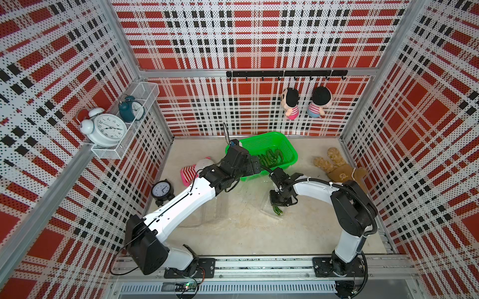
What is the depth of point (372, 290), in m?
0.714
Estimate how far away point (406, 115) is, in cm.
78.3
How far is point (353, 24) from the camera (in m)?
0.775
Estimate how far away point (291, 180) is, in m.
0.689
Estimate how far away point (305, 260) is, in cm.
78.3
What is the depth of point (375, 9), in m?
0.735
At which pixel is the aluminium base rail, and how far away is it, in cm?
(234, 278), 73.5 cm
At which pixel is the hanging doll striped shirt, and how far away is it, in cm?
(321, 97), 94.0 cm
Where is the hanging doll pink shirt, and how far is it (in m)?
(290, 97), 0.936 m
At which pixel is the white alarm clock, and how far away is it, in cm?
(101, 129), 62.3 cm
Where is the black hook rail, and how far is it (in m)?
(261, 74), 0.901 m
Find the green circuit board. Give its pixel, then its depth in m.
(185, 286), 0.703 m
